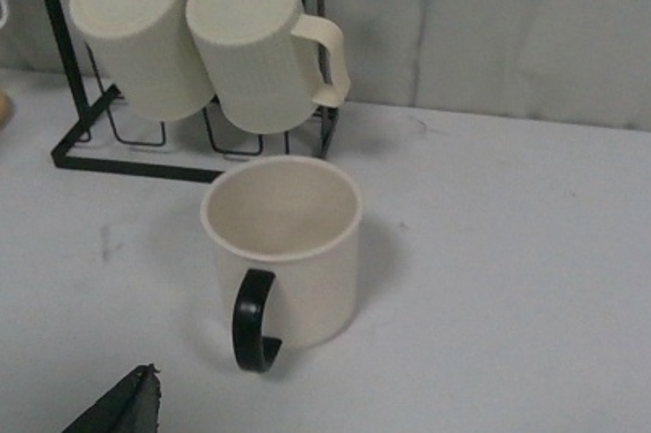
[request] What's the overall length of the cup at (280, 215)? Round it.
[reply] About 12 cm, I think.
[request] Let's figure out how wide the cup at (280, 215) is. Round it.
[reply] The cup at (280, 215): about 8 cm.
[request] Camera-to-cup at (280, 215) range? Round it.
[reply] Its depth is about 43 cm.
